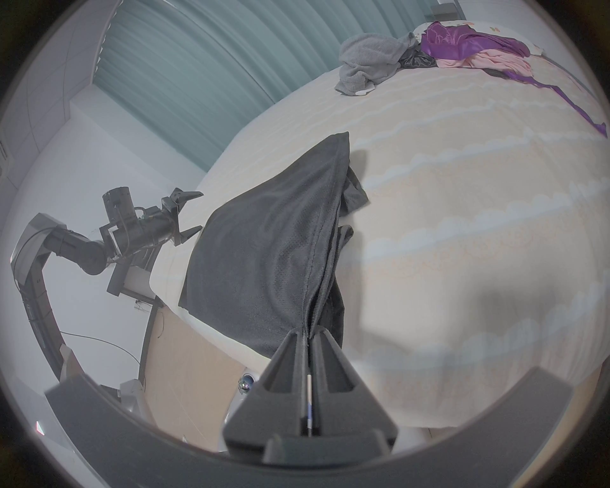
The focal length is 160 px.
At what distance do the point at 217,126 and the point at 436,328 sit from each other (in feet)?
7.65

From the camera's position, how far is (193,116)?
1399 millimetres

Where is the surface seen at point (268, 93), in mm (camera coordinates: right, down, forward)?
(-341, -1420, 1192)

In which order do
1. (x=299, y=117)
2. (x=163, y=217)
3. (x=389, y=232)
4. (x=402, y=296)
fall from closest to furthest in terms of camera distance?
(x=402, y=296) < (x=389, y=232) < (x=163, y=217) < (x=299, y=117)

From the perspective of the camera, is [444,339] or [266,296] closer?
[444,339]

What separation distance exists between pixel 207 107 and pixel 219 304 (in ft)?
7.14

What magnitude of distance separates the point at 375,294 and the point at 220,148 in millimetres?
2461

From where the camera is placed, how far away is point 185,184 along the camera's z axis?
78.92 inches

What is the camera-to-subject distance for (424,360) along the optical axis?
2.65 inches

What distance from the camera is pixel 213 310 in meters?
0.17

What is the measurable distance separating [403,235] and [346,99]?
37.5 centimetres

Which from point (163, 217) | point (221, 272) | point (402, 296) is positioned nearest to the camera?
point (402, 296)

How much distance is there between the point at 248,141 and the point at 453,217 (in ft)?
2.51

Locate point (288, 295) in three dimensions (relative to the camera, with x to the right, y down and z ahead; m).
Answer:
(-0.012, 0.039, 0.123)

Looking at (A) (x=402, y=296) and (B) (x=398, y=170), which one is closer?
(A) (x=402, y=296)

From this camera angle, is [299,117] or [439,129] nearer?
[439,129]

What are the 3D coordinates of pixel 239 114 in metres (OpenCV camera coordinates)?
(-0.695, -1.390, 1.404)

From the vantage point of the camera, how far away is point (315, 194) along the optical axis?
15.0 cm

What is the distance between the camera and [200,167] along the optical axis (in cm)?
218.9

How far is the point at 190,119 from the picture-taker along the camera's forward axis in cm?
143.6

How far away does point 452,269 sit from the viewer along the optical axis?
80 mm

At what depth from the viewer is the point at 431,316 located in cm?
7.6

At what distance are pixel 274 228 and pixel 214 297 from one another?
0.12 m
